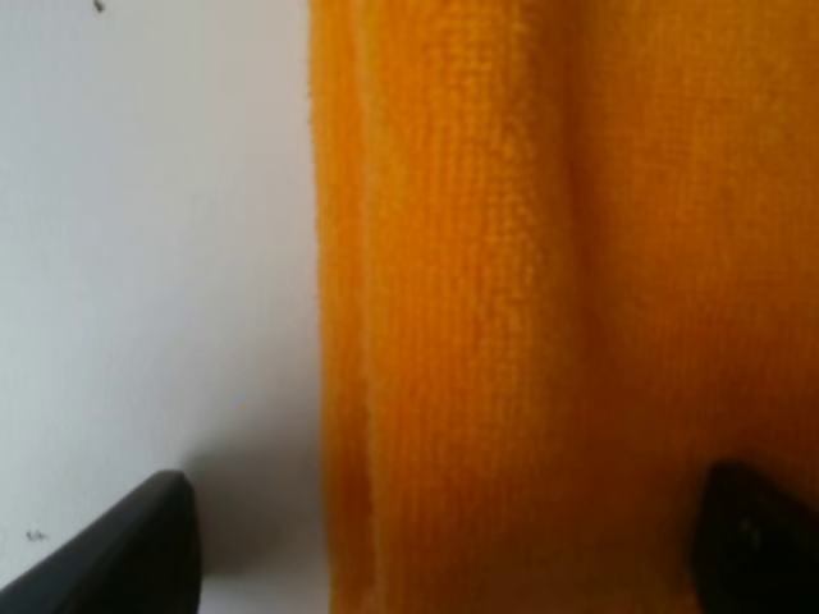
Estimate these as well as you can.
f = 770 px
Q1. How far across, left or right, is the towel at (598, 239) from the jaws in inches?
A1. To be in line with the towel, the fingertips should slide 0.9 inches to the right.

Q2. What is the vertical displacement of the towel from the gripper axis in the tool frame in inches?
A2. To line the gripper up with the towel in its own frame, it must move 1.6 inches up.

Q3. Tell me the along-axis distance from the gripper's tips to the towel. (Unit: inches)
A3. For the fingertips to be even with the towel, the arm must advance 0.2 inches.

